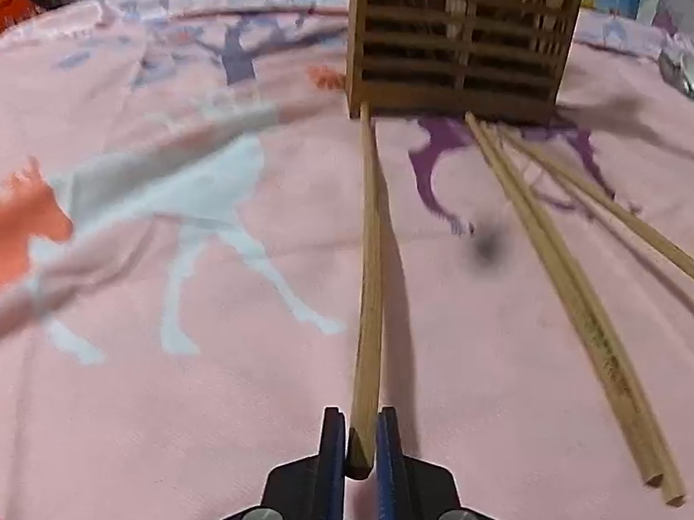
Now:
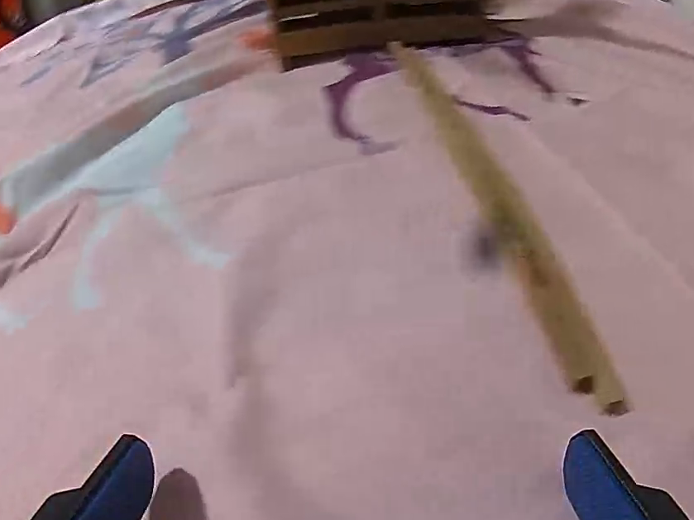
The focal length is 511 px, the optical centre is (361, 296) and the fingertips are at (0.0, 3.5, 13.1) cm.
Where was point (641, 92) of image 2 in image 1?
[684, 204]
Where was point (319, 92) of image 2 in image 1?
[405, 156]
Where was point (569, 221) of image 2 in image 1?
[634, 329]
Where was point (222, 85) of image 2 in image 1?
[294, 123]
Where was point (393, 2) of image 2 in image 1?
[472, 74]
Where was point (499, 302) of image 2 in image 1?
[586, 403]
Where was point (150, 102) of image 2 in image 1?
[225, 128]
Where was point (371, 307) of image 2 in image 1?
[478, 395]
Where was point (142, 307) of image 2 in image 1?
[245, 365]
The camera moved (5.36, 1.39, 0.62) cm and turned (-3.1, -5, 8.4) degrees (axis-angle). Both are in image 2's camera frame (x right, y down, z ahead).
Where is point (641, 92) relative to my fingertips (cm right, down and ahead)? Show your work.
Same point in image 1: (684, 204)
Lens distortion: too large to triangulate
Estimated depth: about 23.3 cm
Right of the camera: about 15.4 cm
Down from the camera: about -11.2 cm
Offset = (right, down, depth) - fingertips = (15.4, -11.2, 23.3) - (0.0, 3.5, 13.1) = (15.4, -14.7, 10.2) cm
Would closing now pinch that exact spot? no
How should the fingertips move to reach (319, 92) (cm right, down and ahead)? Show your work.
Same point in image 1: (405, 156)
Lens distortion: small
With the camera's turn undone = (405, 156) rotated by (3.1, 5, -8.4) degrees = (428, 116)
Shift in x = 428 - 319 = 109 px
Pixels from centre = 428 - 361 = 67 px
Depth = (focal length * move right - pixels from centre * move ahead) / shift = (511 * 5.36 - 67 * 0.62) / 109 = (2738.96 - 41.54) / 109 = 2697.42 / 109 = 24.7 cm
Right of the camera: about -2.1 cm
Down from the camera: about -10.6 cm
Offset = (right, down, depth) - fingertips = (-2.1, -10.6, 24.7) - (0.0, 3.5, 13.1) = (-2.1, -14.1, 11.6) cm
Would closing now pinch that exact spot? no
